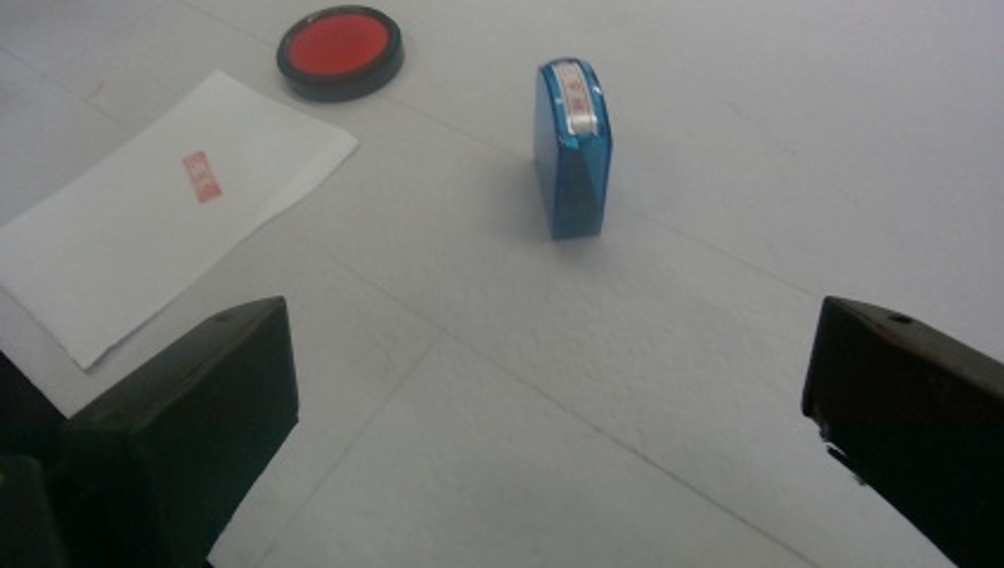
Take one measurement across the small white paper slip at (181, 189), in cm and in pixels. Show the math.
Real size ≈ 14.8 cm
Edges: (30, 310), (286, 107)
Apparent size = √((286 − 30)² + (310 − 107)²) = 327 px
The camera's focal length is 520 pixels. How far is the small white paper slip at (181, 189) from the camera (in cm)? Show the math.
Distance = focal length × real size / apparent size = 520 × 14.8 / 327 = 23.5 cm
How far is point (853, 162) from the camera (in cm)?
23.4
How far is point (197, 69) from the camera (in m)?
0.299
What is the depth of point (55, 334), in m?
0.213
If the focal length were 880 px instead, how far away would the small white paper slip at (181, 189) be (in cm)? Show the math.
Distance = focal length × real size / apparent size = 880 × 14.8 / 327 = 39.8 cm
